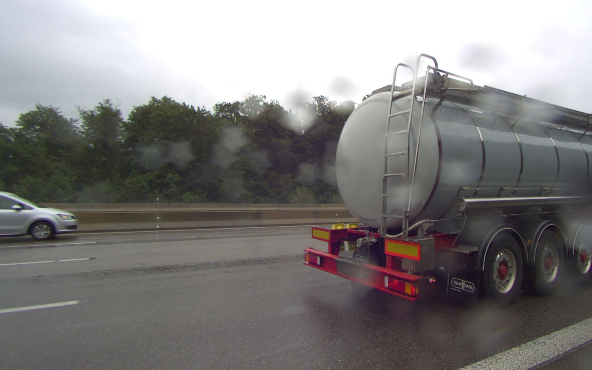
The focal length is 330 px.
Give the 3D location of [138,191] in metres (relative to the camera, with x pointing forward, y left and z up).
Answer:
(59.97, 28.09, -1.07)

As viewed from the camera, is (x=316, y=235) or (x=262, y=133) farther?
(x=262, y=133)

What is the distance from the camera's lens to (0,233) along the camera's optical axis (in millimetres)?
11261

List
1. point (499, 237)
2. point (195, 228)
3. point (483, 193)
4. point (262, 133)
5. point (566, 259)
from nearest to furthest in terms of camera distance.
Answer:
point (499, 237) < point (483, 193) < point (566, 259) < point (195, 228) < point (262, 133)

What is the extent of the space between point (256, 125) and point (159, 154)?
2155 cm

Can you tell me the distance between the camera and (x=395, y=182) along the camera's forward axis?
4.20 meters

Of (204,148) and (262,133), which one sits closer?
(204,148)

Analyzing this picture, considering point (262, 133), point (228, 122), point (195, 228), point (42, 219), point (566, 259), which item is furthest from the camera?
point (262, 133)

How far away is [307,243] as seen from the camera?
5.35 m

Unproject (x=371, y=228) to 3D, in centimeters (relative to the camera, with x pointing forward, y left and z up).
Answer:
(409, -93, -52)

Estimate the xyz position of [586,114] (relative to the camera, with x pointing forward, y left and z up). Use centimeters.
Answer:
(656, -585, 136)

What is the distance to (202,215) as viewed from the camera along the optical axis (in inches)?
675

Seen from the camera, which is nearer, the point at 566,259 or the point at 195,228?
the point at 566,259

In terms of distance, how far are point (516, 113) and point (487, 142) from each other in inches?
68.1

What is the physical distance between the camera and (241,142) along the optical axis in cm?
6467

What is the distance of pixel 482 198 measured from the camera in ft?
16.5

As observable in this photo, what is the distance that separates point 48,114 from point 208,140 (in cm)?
3317

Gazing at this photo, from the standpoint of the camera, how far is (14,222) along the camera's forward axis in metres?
11.2

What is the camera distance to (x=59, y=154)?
223ft

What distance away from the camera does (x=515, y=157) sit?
17.0ft

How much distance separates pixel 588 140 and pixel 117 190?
65.3 m

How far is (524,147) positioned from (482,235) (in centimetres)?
212

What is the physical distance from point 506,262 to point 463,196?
3.65ft
